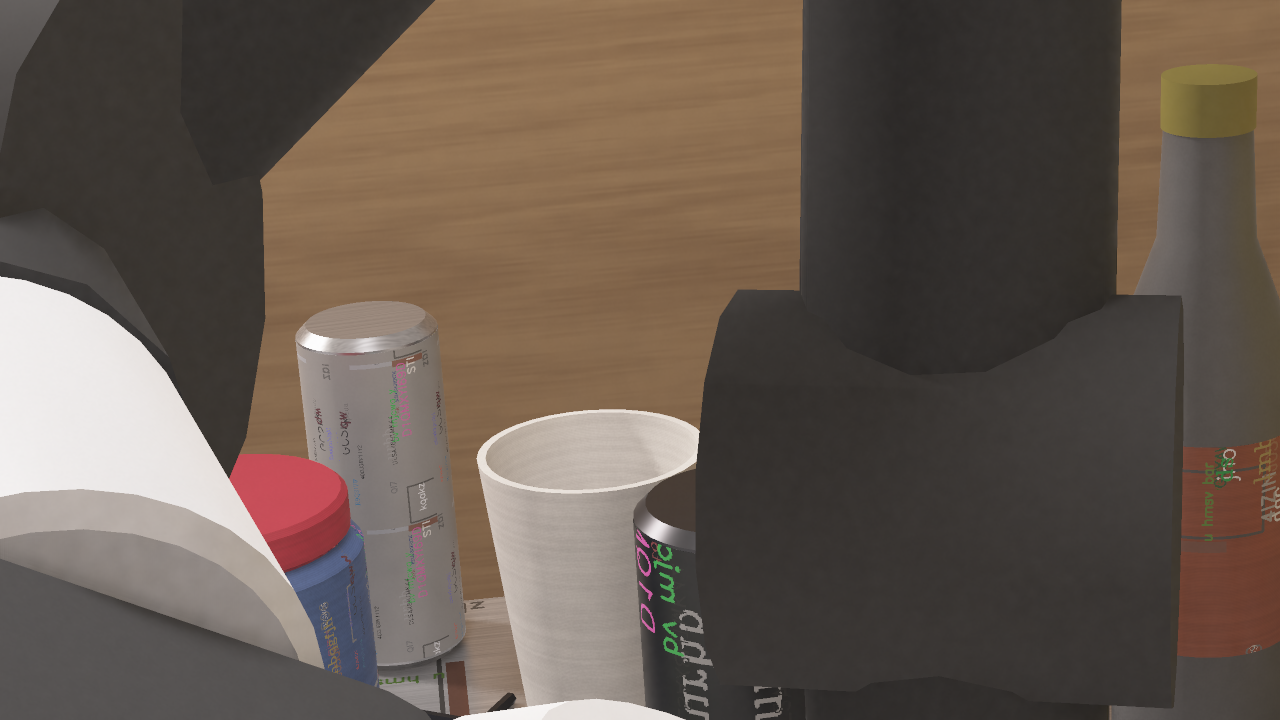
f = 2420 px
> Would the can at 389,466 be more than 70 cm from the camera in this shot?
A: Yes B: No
A
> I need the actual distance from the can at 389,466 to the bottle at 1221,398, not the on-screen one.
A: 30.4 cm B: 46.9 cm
A
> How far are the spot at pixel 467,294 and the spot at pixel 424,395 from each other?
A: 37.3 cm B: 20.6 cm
A
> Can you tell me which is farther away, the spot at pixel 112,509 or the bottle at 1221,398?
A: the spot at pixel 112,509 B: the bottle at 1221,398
B
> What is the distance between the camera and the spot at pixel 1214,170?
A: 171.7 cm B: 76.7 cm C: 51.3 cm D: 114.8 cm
B
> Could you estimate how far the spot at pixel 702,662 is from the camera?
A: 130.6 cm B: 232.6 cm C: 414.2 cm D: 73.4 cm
D
